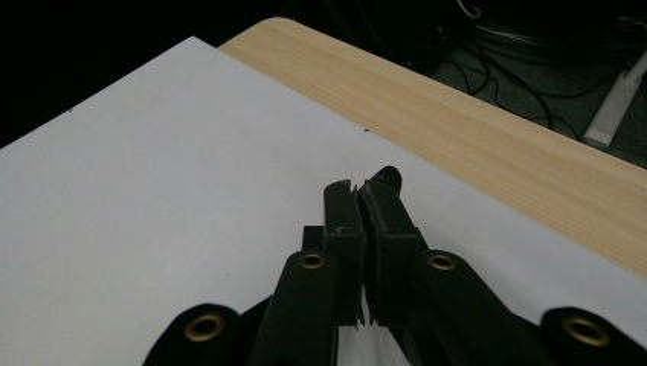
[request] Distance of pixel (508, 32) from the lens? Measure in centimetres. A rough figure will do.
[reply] About 136 centimetres
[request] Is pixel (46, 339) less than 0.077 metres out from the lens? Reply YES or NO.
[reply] NO
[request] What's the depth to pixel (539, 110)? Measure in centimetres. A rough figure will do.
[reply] About 113 centimetres
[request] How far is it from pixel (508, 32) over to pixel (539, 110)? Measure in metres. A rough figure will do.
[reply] About 0.44 metres
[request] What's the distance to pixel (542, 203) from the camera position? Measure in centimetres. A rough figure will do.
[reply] About 21 centimetres
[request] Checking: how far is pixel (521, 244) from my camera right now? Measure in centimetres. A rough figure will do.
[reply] About 17 centimetres
